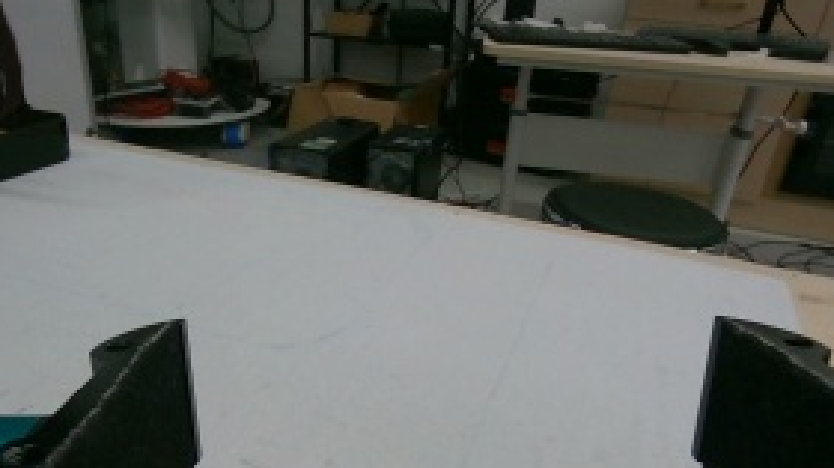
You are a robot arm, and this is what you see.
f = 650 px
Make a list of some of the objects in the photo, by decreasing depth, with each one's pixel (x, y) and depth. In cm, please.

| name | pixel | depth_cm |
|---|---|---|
| cardboard box | [335, 22] | 292.0 |
| black box | [403, 25] | 280.2 |
| cardboard box | [385, 105] | 249.7 |
| black box | [406, 159] | 174.3 |
| black box | [332, 150] | 164.3 |
| black keyboard | [698, 37] | 147.9 |
| black keyboard | [507, 34] | 139.4 |
| black round stool | [603, 207] | 114.4 |

